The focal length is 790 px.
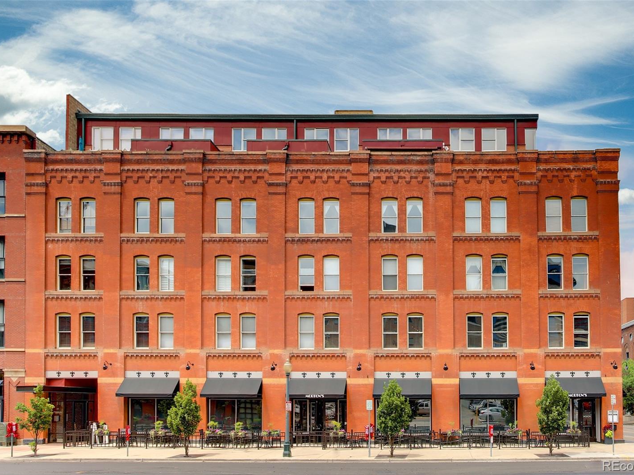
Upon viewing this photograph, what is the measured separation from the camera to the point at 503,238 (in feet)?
158

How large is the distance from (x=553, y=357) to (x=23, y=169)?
34488mm

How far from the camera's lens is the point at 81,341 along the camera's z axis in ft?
159

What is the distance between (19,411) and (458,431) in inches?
1019

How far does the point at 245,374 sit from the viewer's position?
157ft

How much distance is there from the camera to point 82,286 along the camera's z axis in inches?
1925

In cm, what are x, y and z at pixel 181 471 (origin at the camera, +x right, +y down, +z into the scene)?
(-583, 1012, 3400)

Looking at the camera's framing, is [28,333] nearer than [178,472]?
No

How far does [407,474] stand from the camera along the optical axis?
32467 millimetres

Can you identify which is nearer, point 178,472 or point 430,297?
point 178,472

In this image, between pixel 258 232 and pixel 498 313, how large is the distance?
15.5 metres

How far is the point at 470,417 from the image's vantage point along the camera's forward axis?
46.7 metres

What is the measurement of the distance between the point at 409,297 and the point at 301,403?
9196 mm

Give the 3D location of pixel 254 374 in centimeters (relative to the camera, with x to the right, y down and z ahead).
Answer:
(-378, 831, 4775)

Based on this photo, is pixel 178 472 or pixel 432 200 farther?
pixel 432 200

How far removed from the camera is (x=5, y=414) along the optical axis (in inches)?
1862

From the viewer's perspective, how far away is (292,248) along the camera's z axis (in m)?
48.7

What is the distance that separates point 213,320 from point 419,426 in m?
13.9

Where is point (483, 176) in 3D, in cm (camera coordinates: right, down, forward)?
(1025, -374, 4853)

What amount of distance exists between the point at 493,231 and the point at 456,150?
7.83 metres

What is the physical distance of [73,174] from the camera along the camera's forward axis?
49.2m
